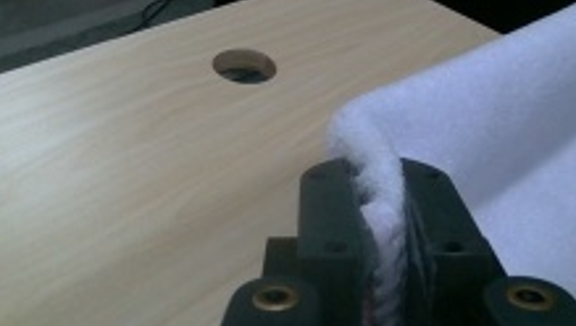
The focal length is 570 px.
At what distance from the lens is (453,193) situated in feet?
0.312

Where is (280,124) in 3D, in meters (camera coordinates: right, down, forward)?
(-0.005, -0.026, 0.392)

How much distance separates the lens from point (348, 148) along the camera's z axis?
0.121 meters

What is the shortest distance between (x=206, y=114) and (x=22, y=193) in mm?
127

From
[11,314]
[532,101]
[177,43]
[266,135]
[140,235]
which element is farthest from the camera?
[177,43]

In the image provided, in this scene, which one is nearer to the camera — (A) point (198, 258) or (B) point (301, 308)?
(B) point (301, 308)

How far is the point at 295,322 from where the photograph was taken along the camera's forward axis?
67 millimetres

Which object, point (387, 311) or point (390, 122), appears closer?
point (387, 311)

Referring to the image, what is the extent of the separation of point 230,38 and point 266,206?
0.193 meters

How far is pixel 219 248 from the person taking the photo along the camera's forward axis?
304 millimetres

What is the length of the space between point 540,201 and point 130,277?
0.193 metres

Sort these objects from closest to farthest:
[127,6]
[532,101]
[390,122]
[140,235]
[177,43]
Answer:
1. [390,122]
2. [532,101]
3. [140,235]
4. [177,43]
5. [127,6]

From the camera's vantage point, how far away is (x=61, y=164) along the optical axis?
0.336 metres

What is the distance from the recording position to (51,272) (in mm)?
280

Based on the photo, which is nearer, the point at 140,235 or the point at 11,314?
the point at 11,314

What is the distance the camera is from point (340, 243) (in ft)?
0.270

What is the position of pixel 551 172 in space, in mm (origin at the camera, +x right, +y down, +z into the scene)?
(95, 3, 201)

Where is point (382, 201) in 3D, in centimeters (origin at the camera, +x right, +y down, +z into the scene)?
(1.7, 0.7, 10.1)

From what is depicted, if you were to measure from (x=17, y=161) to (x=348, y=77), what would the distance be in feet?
0.799

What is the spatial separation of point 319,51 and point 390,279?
15.73 inches

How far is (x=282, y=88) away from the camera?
1.400ft

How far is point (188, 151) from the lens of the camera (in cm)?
36.0

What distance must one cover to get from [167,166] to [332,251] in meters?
0.276
